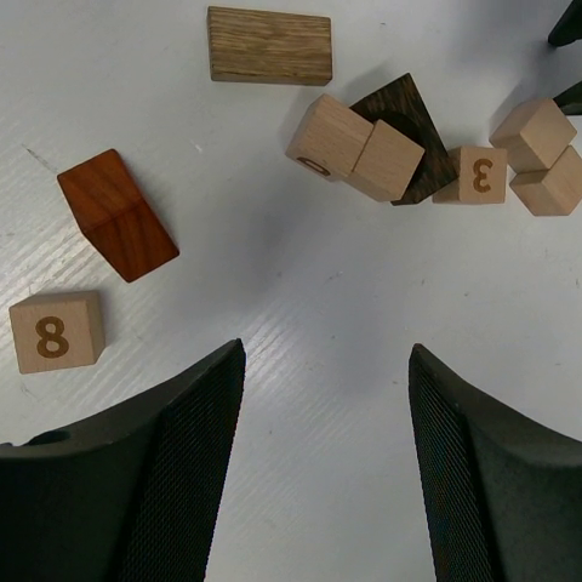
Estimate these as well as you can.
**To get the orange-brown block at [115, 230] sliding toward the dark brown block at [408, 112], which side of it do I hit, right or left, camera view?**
left

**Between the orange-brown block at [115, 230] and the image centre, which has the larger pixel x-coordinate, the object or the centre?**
the centre

